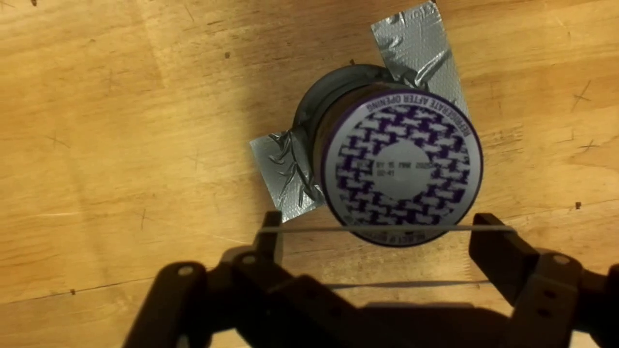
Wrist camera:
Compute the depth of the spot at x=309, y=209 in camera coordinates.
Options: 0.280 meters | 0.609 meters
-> 0.280 meters
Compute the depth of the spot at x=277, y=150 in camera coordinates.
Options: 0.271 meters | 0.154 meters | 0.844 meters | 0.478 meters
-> 0.271 meters
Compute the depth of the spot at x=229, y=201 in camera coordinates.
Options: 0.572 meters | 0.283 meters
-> 0.283 meters
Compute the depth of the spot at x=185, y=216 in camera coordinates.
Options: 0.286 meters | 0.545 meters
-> 0.286 meters
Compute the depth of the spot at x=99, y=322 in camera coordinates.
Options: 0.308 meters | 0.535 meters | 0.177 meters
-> 0.308 meters
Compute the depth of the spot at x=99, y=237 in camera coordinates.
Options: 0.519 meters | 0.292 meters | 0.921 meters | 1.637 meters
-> 0.292 meters
